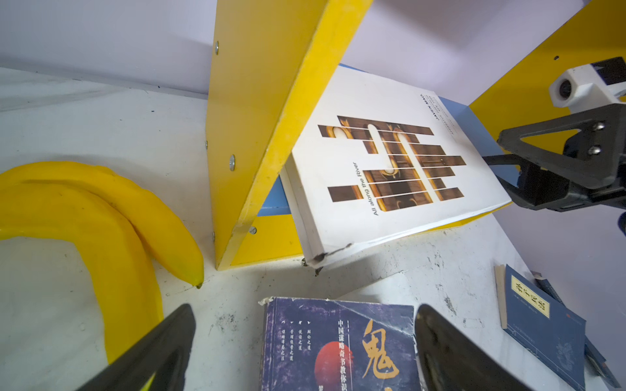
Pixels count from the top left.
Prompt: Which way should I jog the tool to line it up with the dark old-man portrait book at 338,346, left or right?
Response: Right

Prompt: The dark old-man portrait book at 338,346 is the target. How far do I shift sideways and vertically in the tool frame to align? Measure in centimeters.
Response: Right: 2.8cm and down: 12.4cm

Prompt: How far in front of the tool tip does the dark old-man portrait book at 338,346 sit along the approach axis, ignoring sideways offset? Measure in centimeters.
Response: Approximately 6.0cm

